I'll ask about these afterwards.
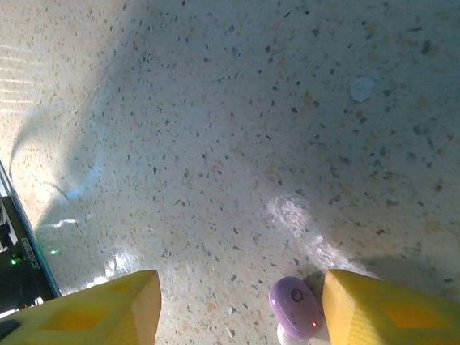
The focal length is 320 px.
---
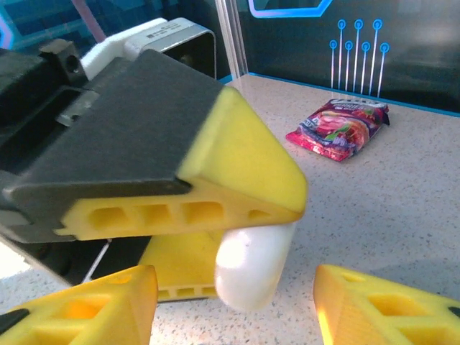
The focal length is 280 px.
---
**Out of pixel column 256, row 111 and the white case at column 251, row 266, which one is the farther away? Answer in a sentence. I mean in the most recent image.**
Pixel column 256, row 111 is further.

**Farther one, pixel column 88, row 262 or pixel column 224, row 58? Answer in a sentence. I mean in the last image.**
Pixel column 224, row 58 is deeper.

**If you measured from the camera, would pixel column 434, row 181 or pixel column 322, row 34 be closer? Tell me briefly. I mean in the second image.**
Looks like pixel column 434, row 181.

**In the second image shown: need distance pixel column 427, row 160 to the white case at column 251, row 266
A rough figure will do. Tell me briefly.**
About 41 centimeters, straight-line.

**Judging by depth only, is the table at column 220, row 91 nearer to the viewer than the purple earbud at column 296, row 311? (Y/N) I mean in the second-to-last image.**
N

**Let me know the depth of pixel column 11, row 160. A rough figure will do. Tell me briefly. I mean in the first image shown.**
37 centimeters or so.

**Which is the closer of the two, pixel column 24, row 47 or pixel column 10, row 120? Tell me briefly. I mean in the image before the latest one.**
Going with pixel column 24, row 47.

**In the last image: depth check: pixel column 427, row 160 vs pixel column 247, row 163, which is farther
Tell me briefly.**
Pixel column 427, row 160.

